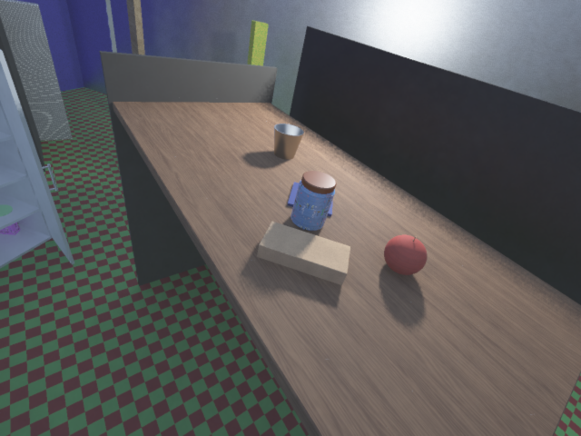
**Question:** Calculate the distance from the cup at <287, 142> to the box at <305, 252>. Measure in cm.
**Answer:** around 43.0 centimetres

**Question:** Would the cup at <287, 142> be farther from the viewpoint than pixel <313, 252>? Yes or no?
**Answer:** yes

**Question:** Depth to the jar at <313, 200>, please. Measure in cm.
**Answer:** around 57.4 centimetres

